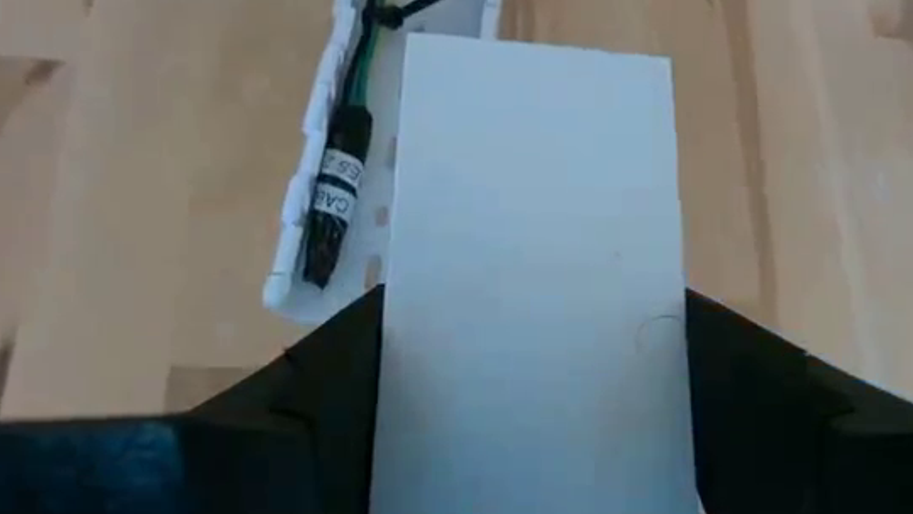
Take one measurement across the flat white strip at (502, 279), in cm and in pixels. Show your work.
True size ≈ 4.8 cm
Endpoints: (385, 279), (683, 279)
Size in pixels = 683 - 385 = 298 px
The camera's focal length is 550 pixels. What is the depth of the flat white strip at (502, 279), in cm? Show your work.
Depth = focal length · true size / size in pixels = 550 · 4.8 / 298 = 8.9 cm
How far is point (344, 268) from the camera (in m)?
0.191
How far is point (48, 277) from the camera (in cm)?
17.1
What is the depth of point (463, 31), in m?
0.226
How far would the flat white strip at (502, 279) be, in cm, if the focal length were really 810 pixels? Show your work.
Depth = focal length · true size / size in pixels = 810 · 4.8 / 298 = 13.0 cm
